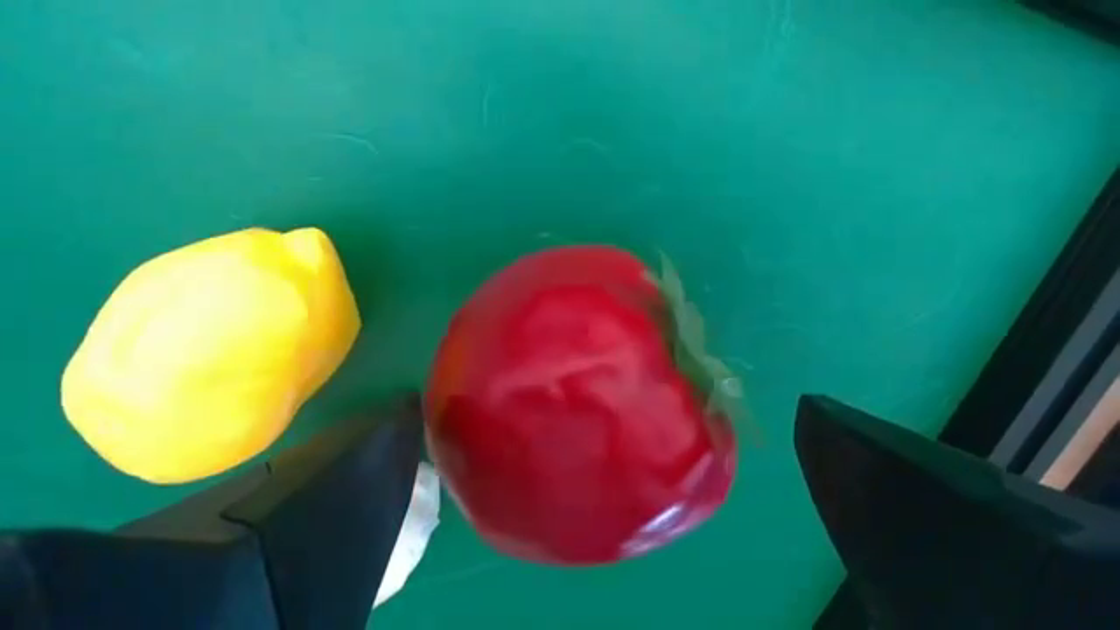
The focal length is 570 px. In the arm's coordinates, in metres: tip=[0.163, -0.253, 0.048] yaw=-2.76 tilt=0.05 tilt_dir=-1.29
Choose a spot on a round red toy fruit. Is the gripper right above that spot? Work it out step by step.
Round red toy fruit: pixel (578, 406)
Where the gripper would land: (617, 416)
Offset right in the image ≈ -0.008 m
Offset up in the image ≈ 0.005 m
Image right, in the arm's axes = (cos(yaw), sin(yaw)) = (cos(-2.76), sin(-2.76)) = (-0.928, -0.372)
Image up, in the arm's axes = (-sin(yaw), cos(yaw)) = (0.372, -0.928)
Move = offset right × image right + offset up × image up = -0.008 × (-0.928, -0.372) + 0.005 × (0.372, -0.928) = (0.009, -0.002) m
New position = tip + move = (0.163, -0.253) + (0.009, -0.002) = (0.172, -0.255) m
Length of the move = √(0.009² + (-0.002)²) = 0.009 m
Lined up (within 0.02 m)? 0.009 < 0.02, so yes
